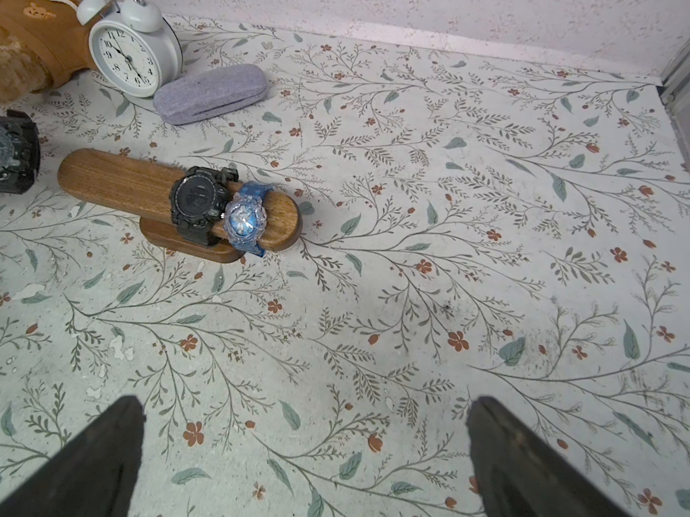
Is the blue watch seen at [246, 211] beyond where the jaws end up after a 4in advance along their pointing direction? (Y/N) Y.
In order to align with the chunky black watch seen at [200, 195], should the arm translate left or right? left
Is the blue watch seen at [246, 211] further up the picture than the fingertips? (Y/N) Y.
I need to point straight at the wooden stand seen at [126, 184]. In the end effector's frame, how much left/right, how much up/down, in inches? 7.1 to the left and 1.6 down
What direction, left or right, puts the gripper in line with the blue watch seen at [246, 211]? left
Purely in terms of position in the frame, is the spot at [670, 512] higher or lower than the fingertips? Lower.
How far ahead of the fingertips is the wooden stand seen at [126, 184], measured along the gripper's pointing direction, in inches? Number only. 10.3
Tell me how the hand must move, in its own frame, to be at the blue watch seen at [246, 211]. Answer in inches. 2.2 to the left, 1.8 down and 8.4 forward
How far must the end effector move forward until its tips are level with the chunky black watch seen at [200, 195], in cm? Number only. 23.2
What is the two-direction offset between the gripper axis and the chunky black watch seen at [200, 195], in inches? 3.9 to the left and 1.5 down
